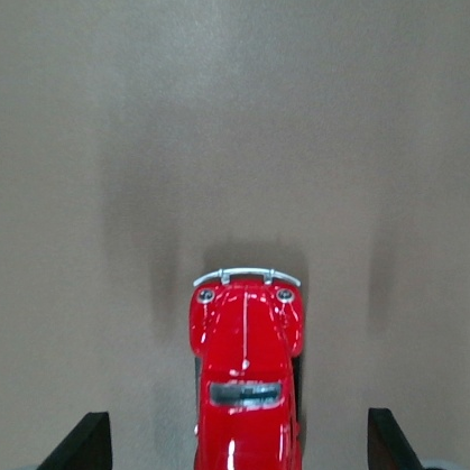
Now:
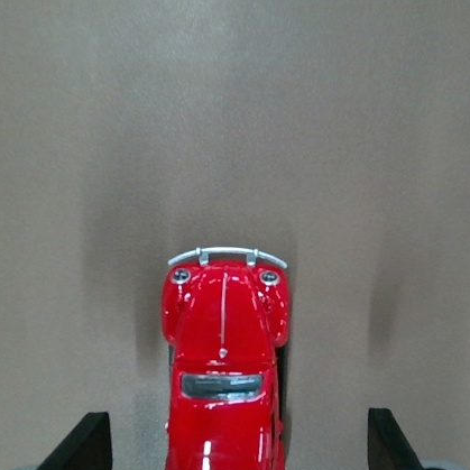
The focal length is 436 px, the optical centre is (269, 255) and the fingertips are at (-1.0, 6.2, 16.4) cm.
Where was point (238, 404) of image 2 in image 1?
[260, 410]
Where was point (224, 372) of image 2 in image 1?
[247, 382]
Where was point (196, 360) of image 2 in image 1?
[222, 371]
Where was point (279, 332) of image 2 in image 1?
[295, 343]
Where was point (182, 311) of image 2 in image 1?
[208, 327]
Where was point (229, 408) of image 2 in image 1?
[252, 413]
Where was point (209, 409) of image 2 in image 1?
[233, 414]
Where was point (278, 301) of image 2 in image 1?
[293, 316]
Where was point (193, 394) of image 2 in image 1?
[219, 401]
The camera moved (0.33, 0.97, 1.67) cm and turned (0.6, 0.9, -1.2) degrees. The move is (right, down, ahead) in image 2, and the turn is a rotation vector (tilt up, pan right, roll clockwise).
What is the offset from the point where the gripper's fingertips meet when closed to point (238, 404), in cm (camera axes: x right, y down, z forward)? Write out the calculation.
Same point in image 1: (260, 410)
Lens distortion: small
Corrected for the turn = (260, 410) rotated by (-0.6, -0.9, 1.2) degrees = (250, 415)
Parallax in x = 250 - 238 = 12 px
Pixels from centre = 250 - 269 = -19 px
Depth = (focal length * move right - pixels from centre * move ahead) / parallax = (436 * 0.33 - (-19) * 1.67) / 12 = (143.88 - (-31.73)) / 12 = 175.61 / 12 = 14.6 cm
Right of the camera = (x - centre x) * depth / focal length = (238 - 269) * 14.6 / 436 = -1.0 cm
Down from the camera = (y - centre y) * depth / focal length = (404 - 255) * 14.6 / 436 = 5.0 cm
Offset = (right, down, depth) - fingertips = (-1.0, 5.0, 14.6) - (-1.0, 6.2, 16.4) = (0.0, -1.2, -1.8) cm
Would closing now pinch that exact spot? maybe
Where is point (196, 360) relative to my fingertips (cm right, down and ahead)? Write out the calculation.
Same point in image 1: (222, 371)
Lens distortion: small
Corrected for the turn = (222, 371) rotated by (-0.6, -0.9, 1.2) degrees = (212, 375)
Parallax in x = 212 - 196 = 16 px
Pixels from centre = 212 - 269 = -57 px
Depth = (focal length * move right - pixels from centre * move ahead) / parallax = (436 * 0.33 - (-57) * 1.67) / 16 = (143.88 - (-95.19)) / 16 = 239.07 / 16 = 14.9 cm
Right of the camera = (x - centre x) * depth / focal length = (196 - 269) * 14.9 / 436 = -2.5 cm
Down from the camera = (y - centre y) * depth / focal length = (360 - 255) * 14.9 / 436 = 3.6 cm
Offset = (right, down, depth) - fingertips = (-2.5, 3.6, 14.9) - (-1.0, 6.2, 16.4) = (-1.5, -2.6, -1.5) cm
Would closing now pinch that exact spot? no
